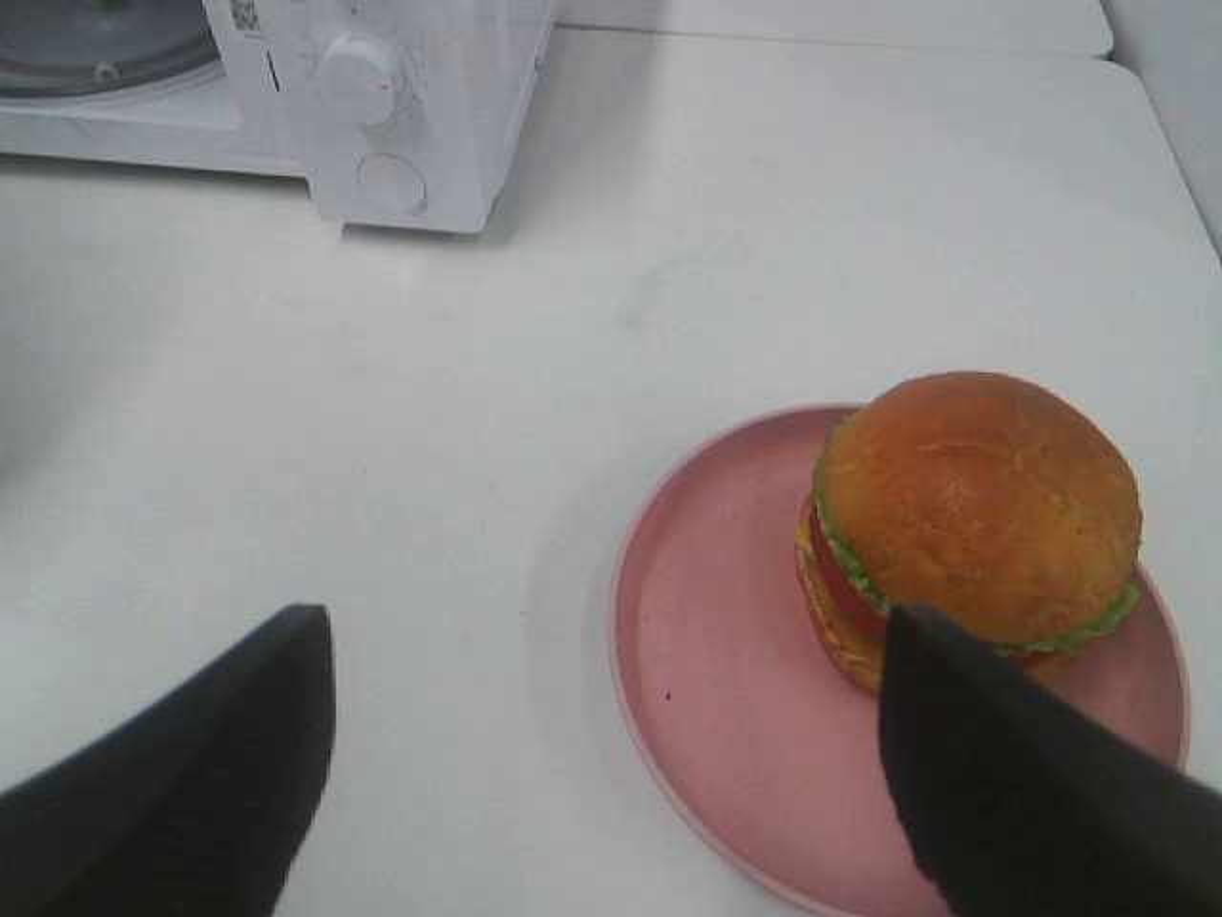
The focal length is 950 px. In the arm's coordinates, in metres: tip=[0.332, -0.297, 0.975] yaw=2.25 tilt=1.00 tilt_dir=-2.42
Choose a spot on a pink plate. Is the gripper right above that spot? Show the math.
Pink plate: pixel (726, 690)
Going straight down, the gripper lands: below the image
Offset right in the image ≈ 0.034 m
Offset up in the image ≈ 0.088 m
Image right, in the arm's axes = (cos(yaw), sin(yaw)) = (cos(2.25), sin(2.25)) = (-0.628, 0.778)
Image up, in the arm's axes = (-sin(yaw), cos(yaw)) = (-0.778, -0.628)
Move = offset right × image right + offset up × image up = 0.034 × (-0.628, 0.778) + 0.088 × (-0.778, -0.628) = (-0.090, -0.029) m
New position = tip + move = (0.332, -0.297) + (-0.090, -0.029) = (0.242, -0.326) m
Distance to move = √((-0.090)² + (-0.029)²) = 0.095 m
Lined up (within 0.02 m)? 0.095 ≥ 0.02, so no
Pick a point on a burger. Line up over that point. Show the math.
Burger: pixel (972, 526)
Going straight down, the gripper lands: below the image
Offset right in the image ≈ 0.103 m
Offset up in the image ≈ 0.097 m
Image right, in the arm's axes = (cos(yaw), sin(yaw)) = (cos(2.25), sin(2.25)) = (-0.628, 0.778)
Image up, in the arm's axes = (-sin(yaw), cos(yaw)) = (-0.778, -0.628)
Move = offset right × image right + offset up × image up = 0.103 × (-0.628, 0.778) + 0.097 × (-0.778, -0.628) = (-0.140, 0.019) m
New position = tip + move = (0.332, -0.297) + (-0.140, 0.019) = (0.192, -0.278) m
Distance to move = √((-0.140)² + 0.019²) = 0.141 m
Lined up to begin with (within 0.02 m)? 0.141 ≥ 0.02, so no
